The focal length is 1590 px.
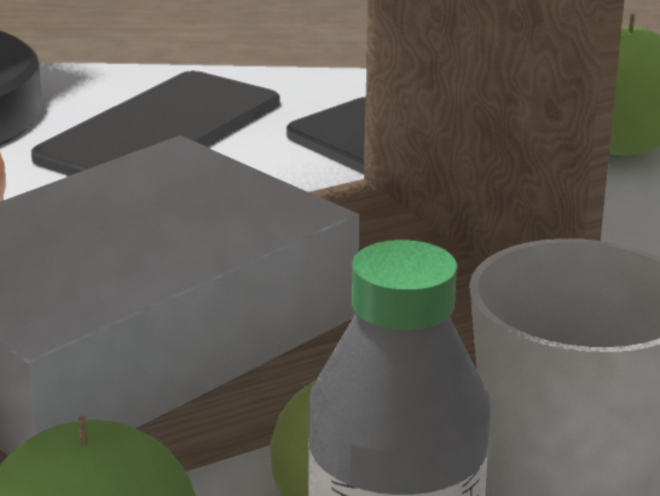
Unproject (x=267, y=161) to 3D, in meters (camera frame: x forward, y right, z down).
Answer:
(0.886, -0.035, -0.048)

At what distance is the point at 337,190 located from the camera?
832 mm

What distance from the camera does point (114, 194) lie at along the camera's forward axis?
70.6 cm

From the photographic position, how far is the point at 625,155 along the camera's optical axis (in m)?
0.890

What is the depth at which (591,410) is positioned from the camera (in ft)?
1.767

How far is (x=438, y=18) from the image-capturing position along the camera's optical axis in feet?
2.448

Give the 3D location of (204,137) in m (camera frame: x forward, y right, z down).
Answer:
(0.896, -0.070, -0.062)

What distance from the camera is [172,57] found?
9.076ft

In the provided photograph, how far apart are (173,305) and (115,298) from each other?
23 millimetres

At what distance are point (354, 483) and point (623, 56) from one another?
17.90 inches

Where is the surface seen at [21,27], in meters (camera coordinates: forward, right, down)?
(2.895, -0.560, -0.400)

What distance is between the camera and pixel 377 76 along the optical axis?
0.809m

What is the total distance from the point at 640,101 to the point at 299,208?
0.248 metres

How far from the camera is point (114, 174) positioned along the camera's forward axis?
2.374ft

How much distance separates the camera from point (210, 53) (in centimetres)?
278.3
